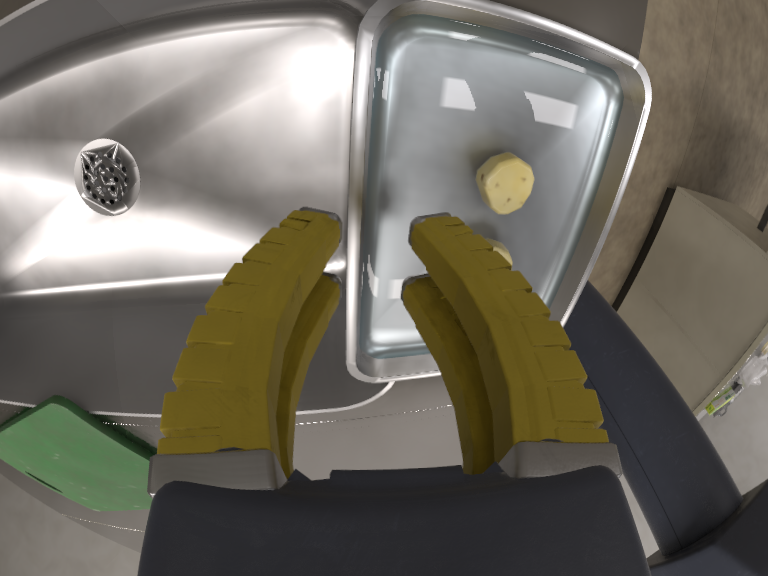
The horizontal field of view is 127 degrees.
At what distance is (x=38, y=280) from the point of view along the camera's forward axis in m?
0.30

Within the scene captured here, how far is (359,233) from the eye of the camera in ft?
0.50

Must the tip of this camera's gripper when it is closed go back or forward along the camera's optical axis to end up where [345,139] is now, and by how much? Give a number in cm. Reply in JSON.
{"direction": "forward", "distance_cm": 15.6}

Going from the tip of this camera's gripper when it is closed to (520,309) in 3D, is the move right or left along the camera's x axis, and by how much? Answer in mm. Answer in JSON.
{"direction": "right", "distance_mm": 43}

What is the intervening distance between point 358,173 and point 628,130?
0.15m

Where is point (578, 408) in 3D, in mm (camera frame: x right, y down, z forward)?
(44, 27, 67)

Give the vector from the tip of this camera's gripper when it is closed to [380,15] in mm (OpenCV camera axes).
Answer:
(3, -85, -51)

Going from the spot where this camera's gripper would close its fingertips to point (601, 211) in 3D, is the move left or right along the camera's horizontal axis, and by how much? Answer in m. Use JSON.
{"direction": "right", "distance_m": 0.136}

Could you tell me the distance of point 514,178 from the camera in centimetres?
15.3

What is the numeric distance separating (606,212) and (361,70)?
0.16 m

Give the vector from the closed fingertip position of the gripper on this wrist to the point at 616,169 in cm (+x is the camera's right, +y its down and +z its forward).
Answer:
(13.8, -5.7, 1.3)

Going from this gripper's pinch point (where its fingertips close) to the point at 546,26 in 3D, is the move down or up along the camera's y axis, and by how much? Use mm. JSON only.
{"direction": "up", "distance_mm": 97}

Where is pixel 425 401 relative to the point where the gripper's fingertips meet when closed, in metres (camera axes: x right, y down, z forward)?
(0.041, 0.111, 0.147)

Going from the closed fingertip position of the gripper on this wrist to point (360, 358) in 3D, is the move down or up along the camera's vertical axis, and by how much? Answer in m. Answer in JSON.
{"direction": "down", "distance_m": 0.056}

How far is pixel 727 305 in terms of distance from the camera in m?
0.91

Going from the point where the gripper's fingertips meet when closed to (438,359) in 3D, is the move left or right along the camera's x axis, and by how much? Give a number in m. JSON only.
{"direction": "right", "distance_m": 0.025}

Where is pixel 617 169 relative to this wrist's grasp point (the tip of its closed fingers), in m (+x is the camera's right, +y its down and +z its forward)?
(0.138, -0.057, 0.013)

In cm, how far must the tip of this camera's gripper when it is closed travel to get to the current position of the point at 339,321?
21.2

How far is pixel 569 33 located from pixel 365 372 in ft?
0.72

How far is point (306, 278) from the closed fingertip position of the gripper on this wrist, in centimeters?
4.5
